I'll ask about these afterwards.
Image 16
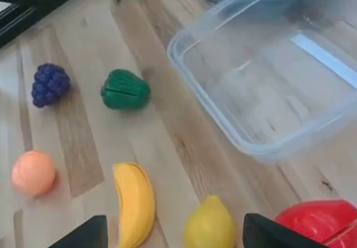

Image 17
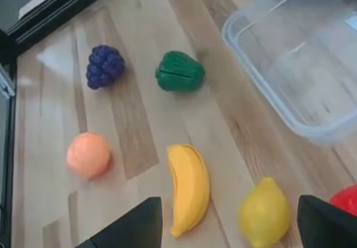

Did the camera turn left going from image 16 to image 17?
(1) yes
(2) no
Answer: 1
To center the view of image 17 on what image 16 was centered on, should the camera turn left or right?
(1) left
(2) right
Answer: 2
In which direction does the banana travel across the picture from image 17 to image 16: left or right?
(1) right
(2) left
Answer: 2
